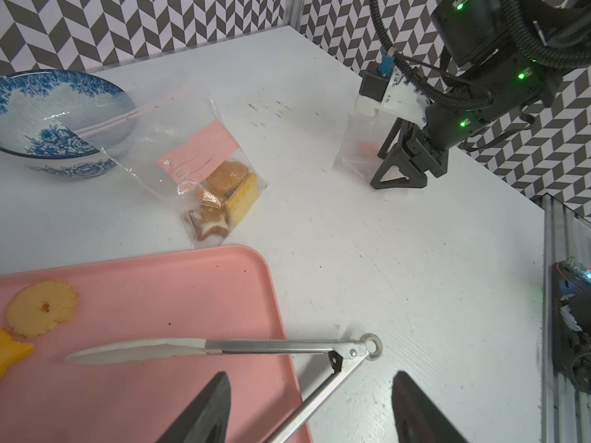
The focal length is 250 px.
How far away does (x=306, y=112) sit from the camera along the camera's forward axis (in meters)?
0.458

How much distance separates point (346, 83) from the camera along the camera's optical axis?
0.570 meters

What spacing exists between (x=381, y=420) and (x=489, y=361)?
0.548 ft

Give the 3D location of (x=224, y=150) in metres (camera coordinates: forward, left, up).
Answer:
(0.274, 0.076, 0.071)

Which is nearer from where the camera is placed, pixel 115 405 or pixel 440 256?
pixel 115 405

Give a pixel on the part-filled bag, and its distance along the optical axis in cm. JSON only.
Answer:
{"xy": [199, 153], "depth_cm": 26.0}

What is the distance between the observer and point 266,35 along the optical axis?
1.934 feet

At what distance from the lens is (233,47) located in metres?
0.519

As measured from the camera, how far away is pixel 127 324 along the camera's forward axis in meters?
0.203

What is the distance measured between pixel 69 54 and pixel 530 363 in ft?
2.407

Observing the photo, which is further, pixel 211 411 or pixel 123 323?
pixel 123 323

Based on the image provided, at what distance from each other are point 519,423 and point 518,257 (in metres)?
0.242

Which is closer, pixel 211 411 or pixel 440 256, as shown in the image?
pixel 211 411

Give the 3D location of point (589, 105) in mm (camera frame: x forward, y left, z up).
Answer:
(453, -528, 197)

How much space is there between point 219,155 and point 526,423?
0.433m

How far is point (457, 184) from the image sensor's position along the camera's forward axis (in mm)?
465

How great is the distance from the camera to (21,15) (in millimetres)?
314

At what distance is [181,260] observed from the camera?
0.242m
